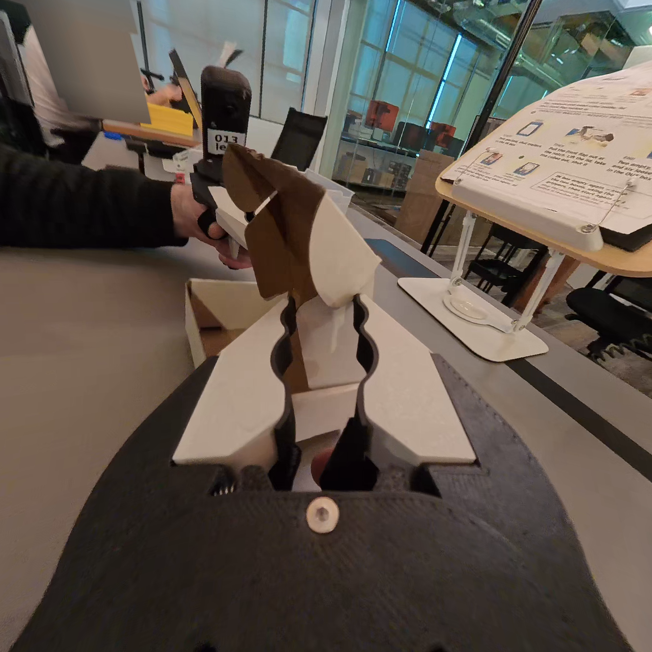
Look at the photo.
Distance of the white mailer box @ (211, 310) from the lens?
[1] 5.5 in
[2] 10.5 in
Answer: 2
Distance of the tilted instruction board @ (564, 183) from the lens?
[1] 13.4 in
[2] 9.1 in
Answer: 1
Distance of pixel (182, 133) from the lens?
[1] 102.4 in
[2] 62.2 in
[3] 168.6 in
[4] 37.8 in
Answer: 2
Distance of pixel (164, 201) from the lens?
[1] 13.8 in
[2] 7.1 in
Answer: 1
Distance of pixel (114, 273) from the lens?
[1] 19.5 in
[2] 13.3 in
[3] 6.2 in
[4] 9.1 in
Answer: 2
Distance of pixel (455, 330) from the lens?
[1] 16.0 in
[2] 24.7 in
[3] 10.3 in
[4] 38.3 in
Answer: 1
